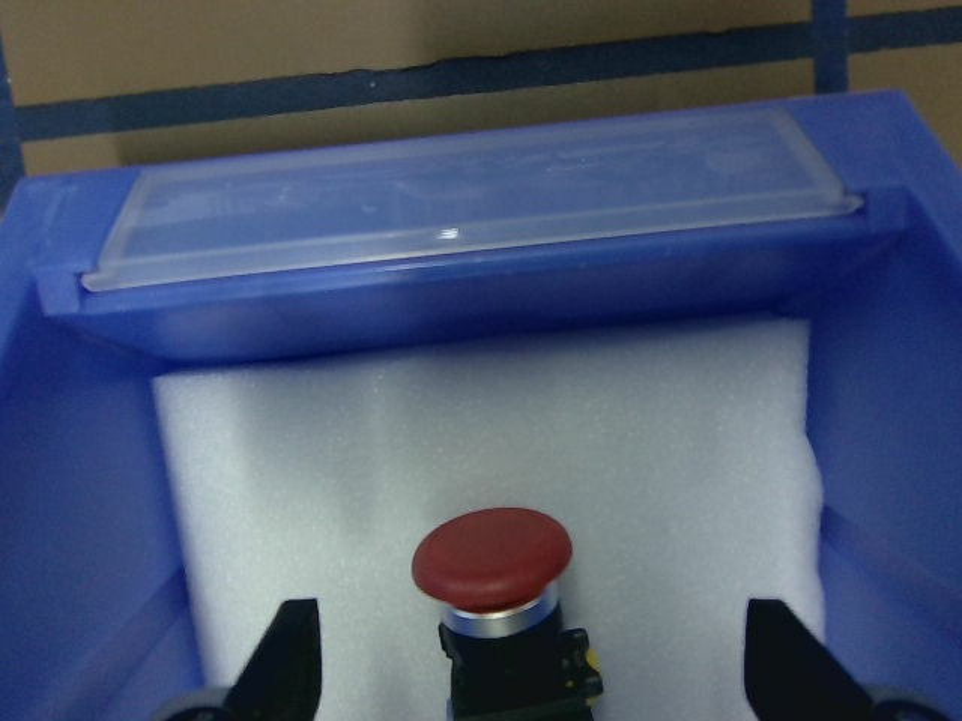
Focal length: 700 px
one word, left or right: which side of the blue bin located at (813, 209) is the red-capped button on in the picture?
Left.
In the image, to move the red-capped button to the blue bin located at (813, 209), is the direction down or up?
Up.
